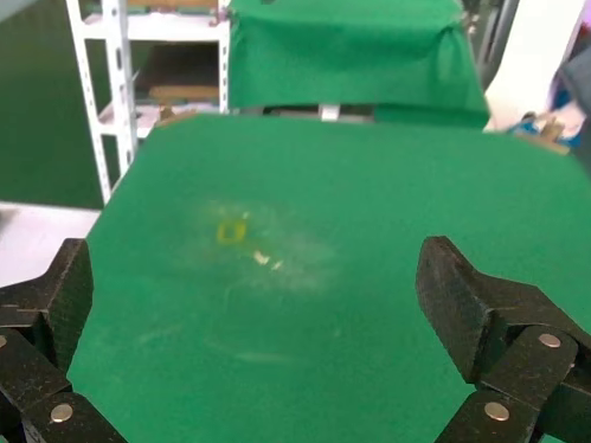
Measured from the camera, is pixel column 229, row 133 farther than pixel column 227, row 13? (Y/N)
N.
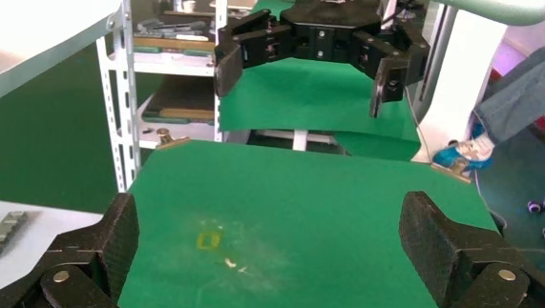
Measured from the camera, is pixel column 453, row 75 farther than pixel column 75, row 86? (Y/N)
N.
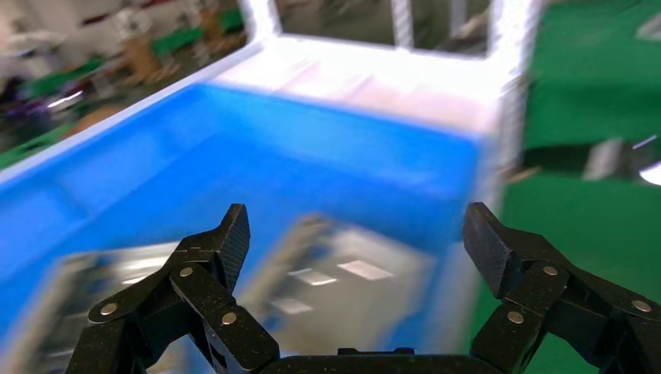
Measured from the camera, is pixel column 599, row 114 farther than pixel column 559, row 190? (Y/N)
Y.
